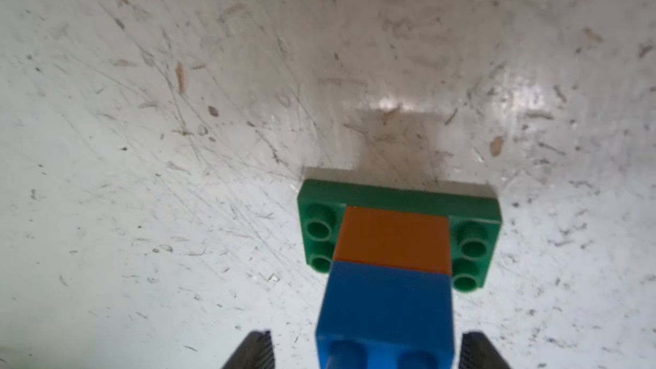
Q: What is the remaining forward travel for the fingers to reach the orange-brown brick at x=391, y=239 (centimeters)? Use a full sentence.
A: Only counting the approach direction, the orange-brown brick at x=391, y=239 is forward of the fingertip plane by 1.5 cm.
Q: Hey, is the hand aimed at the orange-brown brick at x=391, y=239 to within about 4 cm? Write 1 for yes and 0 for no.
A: 1
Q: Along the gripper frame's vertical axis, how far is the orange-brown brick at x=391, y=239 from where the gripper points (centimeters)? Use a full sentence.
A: In the gripper frame, the vertical correction needed to align with the orange-brown brick at x=391, y=239 is 2.3 cm up.
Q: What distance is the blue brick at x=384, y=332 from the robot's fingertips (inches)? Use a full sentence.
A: Distance from the claw tips to the blue brick at x=384, y=332 is estimated at 0.8 in.
